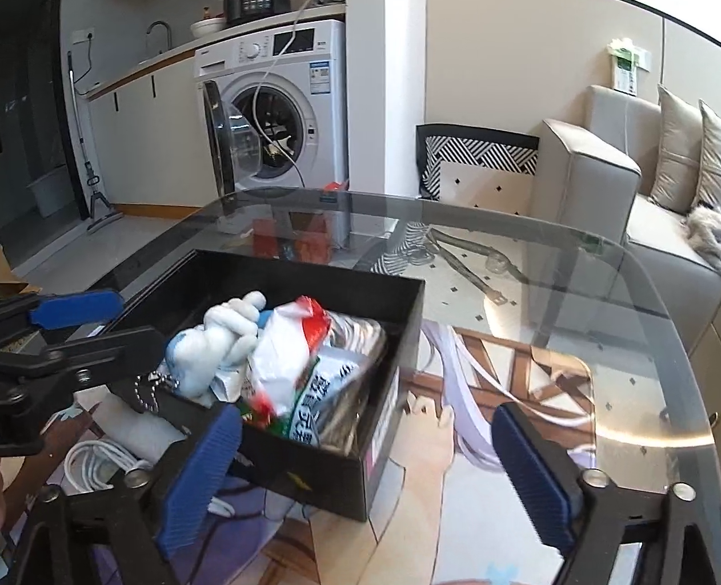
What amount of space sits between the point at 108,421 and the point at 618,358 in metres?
0.390

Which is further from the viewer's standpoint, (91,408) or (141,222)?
(141,222)

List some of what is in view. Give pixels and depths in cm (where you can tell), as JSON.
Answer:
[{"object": "red-and-white packet", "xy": [287, 358], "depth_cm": 13.7}, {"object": "black box", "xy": [396, 318], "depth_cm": 21.3}, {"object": "white cable coil", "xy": [92, 467]}, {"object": "white plush toy", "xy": [217, 347], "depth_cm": 18.2}]

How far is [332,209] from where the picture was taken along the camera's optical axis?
0.534 meters

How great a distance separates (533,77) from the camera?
3.687 feet

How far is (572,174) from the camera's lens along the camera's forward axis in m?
0.659

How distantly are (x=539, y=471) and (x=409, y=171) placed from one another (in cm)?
142.6

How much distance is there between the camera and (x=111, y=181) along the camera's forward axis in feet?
5.757

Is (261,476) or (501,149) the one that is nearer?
(261,476)

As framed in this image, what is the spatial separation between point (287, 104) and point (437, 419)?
44.44 inches

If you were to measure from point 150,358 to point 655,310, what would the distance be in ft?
1.482

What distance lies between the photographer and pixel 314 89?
3.198ft

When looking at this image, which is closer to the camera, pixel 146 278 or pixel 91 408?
pixel 91 408

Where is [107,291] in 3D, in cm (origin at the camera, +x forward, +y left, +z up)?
(17.0, 15.2, 0.3)

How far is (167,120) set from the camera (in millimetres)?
1356

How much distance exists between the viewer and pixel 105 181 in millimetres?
1775

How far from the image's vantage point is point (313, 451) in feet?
0.382

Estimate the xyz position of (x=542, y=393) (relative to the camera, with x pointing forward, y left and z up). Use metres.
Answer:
(0.216, -0.128, -0.070)
